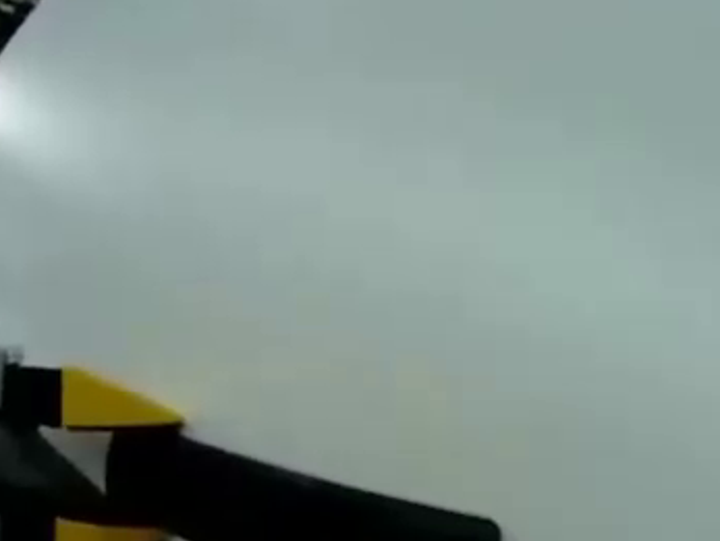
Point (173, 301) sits eighteen centimetres from the camera.
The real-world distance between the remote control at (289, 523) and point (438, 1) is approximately twenty-four centimetres.
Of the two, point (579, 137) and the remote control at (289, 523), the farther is point (579, 137).
